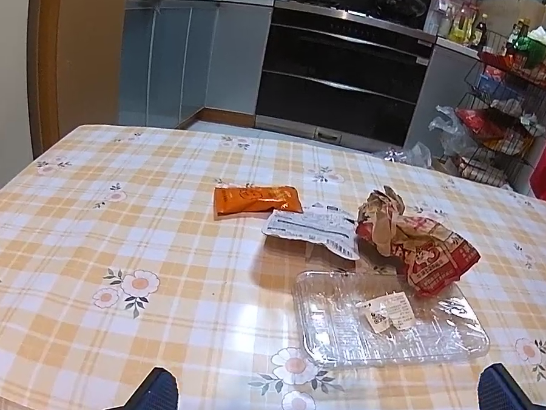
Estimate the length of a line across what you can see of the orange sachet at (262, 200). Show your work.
True span: about 11.5 cm
Edges: (213, 201), (299, 200)
Span in the image = sqrt((299 - 213)^2 + (201 - 200)^2) = 86 px
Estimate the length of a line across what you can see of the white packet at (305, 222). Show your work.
True span: about 10.4 cm
Edges: (273, 213), (355, 237)
Span in the image = sqrt((355 - 273)^2 + (237 - 213)^2) = 85 px
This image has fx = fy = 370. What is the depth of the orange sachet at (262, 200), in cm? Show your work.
Depth = focal length * true span / span in the image = 370 * 11.5 / 86 = 49.5 cm
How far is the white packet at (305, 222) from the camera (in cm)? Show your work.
Depth = focal length * true span / span in the image = 370 * 10.4 / 85 = 45.3 cm
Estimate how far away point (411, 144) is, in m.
2.10
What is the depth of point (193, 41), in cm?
154.5
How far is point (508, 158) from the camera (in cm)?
154.5
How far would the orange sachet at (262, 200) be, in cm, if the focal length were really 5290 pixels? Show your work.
Depth = focal length * true span / span in the image = 5290 * 11.5 / 86 = 707.4 cm
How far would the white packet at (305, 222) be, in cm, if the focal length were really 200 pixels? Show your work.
Depth = focal length * true span / span in the image = 200 * 10.4 / 85 = 24.5 cm
